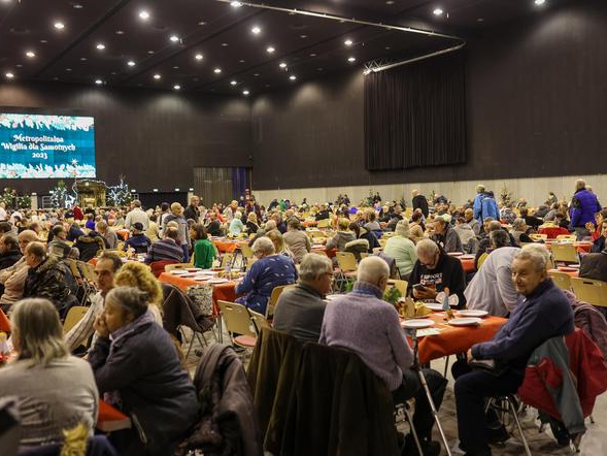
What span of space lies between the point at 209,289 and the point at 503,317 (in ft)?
8.51

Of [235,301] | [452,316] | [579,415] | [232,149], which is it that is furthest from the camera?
[232,149]

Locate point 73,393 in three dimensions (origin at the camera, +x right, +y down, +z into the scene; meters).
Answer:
(-0.84, 0.60, 2.37)

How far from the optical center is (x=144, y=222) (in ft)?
46.9

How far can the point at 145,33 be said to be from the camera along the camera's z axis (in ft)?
64.2

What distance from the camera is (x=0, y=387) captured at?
90.4 inches

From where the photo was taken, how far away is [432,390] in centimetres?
393

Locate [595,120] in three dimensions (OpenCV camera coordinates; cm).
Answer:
(822, -304, 1843)

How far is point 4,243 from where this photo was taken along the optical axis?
642 cm

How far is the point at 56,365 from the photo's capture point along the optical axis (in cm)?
237

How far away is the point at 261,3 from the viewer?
53.7 feet

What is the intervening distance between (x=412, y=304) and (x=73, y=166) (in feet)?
80.5

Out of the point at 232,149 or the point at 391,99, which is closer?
the point at 391,99

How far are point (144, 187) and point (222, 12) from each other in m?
13.1

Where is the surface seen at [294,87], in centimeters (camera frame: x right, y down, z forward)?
(-42, -643, 2981)

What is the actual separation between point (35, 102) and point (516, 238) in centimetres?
2335

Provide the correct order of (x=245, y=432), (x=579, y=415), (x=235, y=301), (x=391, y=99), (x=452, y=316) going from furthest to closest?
(x=391, y=99)
(x=235, y=301)
(x=452, y=316)
(x=579, y=415)
(x=245, y=432)

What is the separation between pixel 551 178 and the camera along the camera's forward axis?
64.4ft

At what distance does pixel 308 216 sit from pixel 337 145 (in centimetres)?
715

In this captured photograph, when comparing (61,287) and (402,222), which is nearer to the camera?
(61,287)

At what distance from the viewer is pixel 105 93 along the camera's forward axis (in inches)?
1117

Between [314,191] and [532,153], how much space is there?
10869 millimetres
